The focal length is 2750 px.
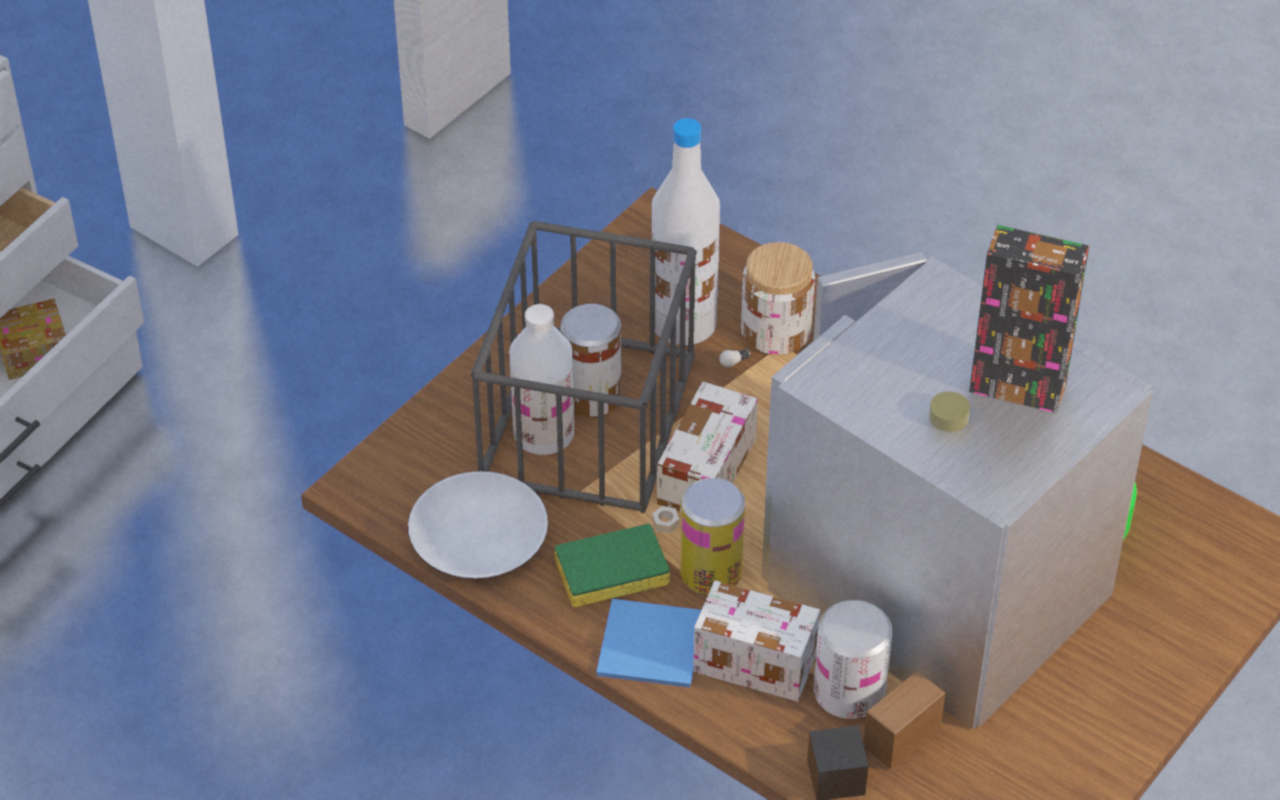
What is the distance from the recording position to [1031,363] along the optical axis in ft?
8.659

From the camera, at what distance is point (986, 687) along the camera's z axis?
276.2 centimetres

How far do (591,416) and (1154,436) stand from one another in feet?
4.327

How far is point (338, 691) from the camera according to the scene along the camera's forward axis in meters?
3.798

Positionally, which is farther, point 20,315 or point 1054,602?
point 20,315

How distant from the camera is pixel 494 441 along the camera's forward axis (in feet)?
10.017

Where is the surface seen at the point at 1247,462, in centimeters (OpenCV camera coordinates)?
(90.5, 9.3, 408.9)

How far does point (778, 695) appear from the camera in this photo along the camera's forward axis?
9.299ft

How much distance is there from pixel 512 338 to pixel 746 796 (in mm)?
904

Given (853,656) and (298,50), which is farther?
(298,50)

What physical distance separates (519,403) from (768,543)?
11.97 inches

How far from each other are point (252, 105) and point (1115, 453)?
230.5cm

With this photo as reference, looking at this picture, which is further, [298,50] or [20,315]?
[298,50]

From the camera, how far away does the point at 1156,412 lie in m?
4.158

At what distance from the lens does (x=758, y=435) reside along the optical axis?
10.120ft

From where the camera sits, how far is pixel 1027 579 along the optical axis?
8.834ft

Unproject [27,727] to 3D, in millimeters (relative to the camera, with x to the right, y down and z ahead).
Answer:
(-838, 448, 3756)
